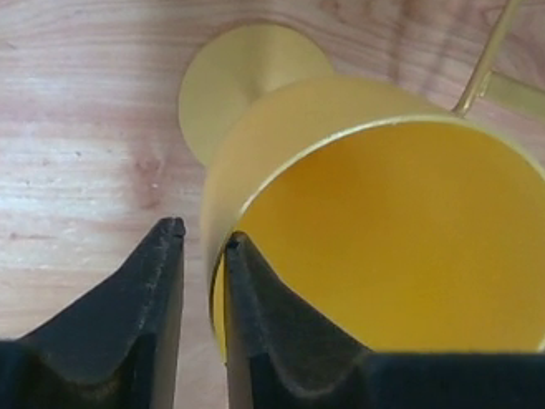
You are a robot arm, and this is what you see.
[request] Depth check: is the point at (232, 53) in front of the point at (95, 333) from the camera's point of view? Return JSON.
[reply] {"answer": false}
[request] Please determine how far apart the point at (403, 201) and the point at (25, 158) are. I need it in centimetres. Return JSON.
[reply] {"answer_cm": 17}
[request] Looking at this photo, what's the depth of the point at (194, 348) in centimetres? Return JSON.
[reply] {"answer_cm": 34}
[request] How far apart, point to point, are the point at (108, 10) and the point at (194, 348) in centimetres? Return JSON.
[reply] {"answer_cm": 17}
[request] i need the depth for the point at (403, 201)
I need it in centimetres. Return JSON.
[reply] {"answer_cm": 19}
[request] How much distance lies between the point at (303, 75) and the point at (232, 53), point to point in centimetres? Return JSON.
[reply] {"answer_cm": 3}
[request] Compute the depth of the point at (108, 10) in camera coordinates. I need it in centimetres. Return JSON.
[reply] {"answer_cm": 26}
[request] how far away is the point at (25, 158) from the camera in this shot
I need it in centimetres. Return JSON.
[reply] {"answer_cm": 28}
